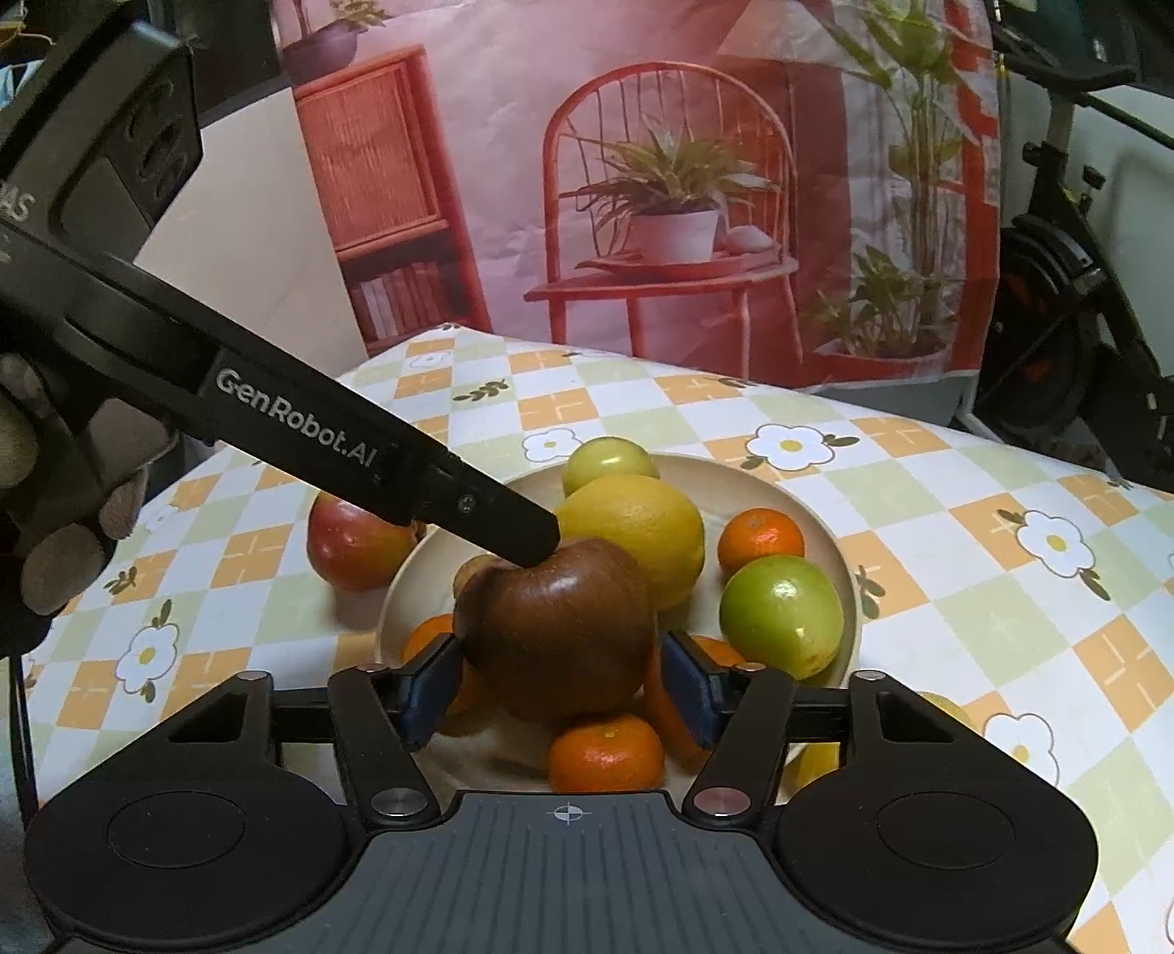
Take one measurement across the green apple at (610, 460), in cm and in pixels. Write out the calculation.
Actual span ≈ 4.2 cm
Opposite edges: (563, 470), (648, 453)
Span in the image = √((648 - 563)² + (470 - 453)²) = 87 px
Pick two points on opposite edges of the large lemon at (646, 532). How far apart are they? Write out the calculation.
Actual span ≈ 5.8 cm
Opposite edges: (585, 485), (699, 574)
Span in the image = √((699 - 585)² + (574 - 485)²) = 145 px
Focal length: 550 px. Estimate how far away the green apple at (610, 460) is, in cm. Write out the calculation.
Depth = focal length · actual span / span in the image = 550 · 4.2 / 87 = 26.6 cm
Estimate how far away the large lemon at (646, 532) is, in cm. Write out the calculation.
Depth = focal length · actual span / span in the image = 550 · 5.8 / 145 = 22.0 cm
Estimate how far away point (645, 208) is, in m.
0.746
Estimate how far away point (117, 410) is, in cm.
10.3
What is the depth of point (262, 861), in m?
0.042
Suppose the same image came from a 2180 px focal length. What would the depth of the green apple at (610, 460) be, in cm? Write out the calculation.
Depth = focal length · actual span / span in the image = 2180 · 4.2 / 87 = 105.2 cm
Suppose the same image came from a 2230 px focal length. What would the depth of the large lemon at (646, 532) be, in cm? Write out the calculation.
Depth = focal length · actual span / span in the image = 2230 · 5.8 / 145 = 89.2 cm
